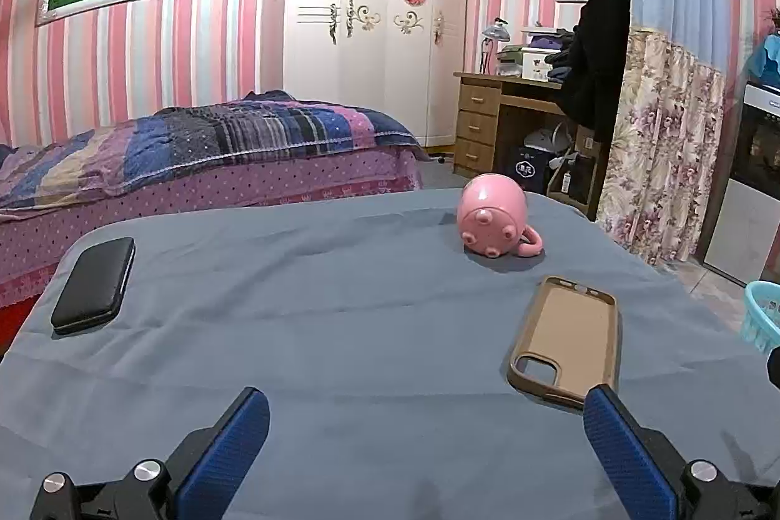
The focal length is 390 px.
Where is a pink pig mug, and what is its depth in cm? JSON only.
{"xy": [493, 216], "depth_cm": 38.2}
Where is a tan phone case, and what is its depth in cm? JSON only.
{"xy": [568, 344], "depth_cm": 28.2}
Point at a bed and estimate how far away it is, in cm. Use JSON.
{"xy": [162, 160], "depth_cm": 90.5}
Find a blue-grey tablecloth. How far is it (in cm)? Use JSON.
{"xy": [325, 335], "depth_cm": 28.0}
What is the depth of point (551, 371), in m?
0.260
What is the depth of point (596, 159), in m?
1.828
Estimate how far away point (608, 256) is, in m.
0.432
